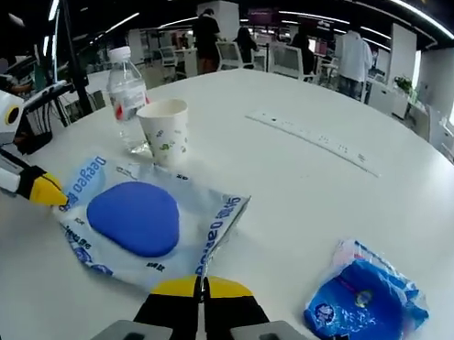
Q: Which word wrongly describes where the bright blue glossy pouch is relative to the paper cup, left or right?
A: Left
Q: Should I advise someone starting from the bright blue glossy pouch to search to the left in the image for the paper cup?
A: Yes
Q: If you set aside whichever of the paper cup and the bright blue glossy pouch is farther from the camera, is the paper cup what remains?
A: No
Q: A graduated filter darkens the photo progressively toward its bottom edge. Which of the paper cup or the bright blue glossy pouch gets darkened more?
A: The bright blue glossy pouch
